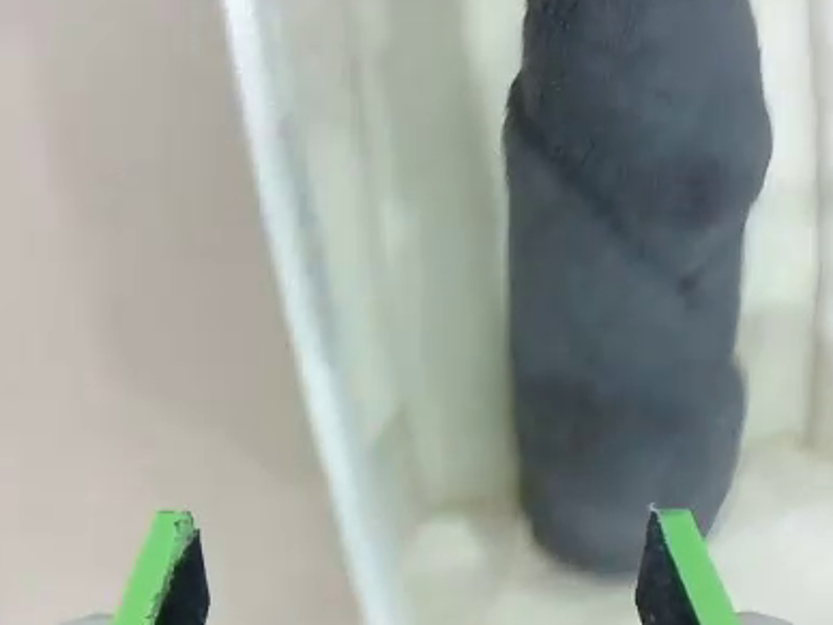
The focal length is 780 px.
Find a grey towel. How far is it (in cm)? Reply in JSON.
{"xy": [636, 245], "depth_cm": 20.9}
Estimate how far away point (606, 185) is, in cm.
20.5
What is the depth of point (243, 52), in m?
0.143
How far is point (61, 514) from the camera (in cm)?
30.3
